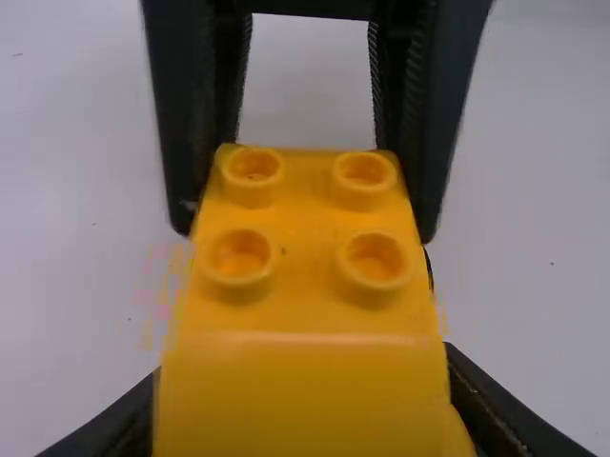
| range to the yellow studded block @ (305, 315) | 0.043 m |
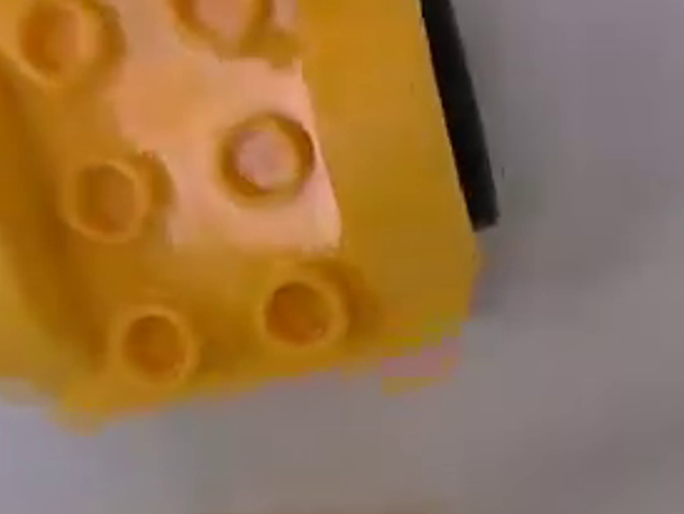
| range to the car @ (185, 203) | 0.104 m |
